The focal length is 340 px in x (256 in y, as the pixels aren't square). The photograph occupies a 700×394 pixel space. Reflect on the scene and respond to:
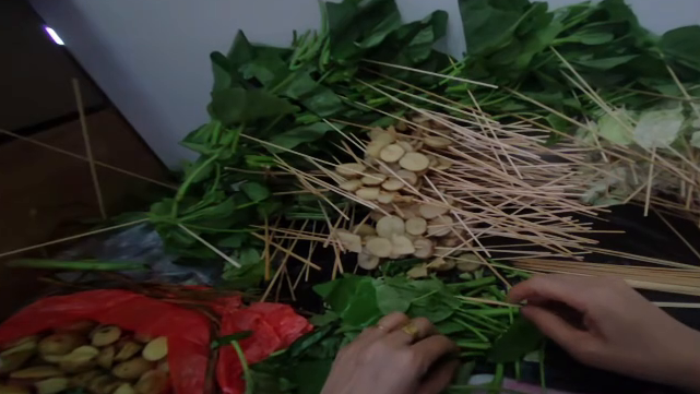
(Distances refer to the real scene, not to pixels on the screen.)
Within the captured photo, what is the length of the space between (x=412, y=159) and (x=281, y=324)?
271 millimetres

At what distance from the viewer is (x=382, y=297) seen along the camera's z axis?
1.084 feet

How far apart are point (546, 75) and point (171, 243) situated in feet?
1.806

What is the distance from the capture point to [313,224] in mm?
527

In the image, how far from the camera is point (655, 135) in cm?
36.2

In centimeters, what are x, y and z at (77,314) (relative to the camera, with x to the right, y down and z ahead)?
(-26.4, 16.2, 41.5)

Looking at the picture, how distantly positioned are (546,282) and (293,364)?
0.248 m

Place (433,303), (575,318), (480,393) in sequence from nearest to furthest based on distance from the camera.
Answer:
(575,318)
(480,393)
(433,303)

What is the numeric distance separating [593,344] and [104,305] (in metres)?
0.458

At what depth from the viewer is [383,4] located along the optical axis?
444mm

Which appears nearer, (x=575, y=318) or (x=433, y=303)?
(x=575, y=318)

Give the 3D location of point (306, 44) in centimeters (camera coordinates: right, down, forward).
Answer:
(-4.6, -25.4, 49.7)

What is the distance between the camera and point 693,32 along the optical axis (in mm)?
343

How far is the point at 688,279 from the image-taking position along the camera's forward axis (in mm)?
288

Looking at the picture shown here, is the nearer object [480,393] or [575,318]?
[575,318]

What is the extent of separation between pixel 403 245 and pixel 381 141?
168 millimetres

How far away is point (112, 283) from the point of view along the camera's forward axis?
0.468 meters

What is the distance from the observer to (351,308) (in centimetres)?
33.4

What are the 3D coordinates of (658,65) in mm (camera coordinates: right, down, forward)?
(368, -215, 352)

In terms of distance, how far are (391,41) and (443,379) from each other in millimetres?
487

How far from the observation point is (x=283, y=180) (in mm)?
513

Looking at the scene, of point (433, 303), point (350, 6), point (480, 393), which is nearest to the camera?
point (480, 393)
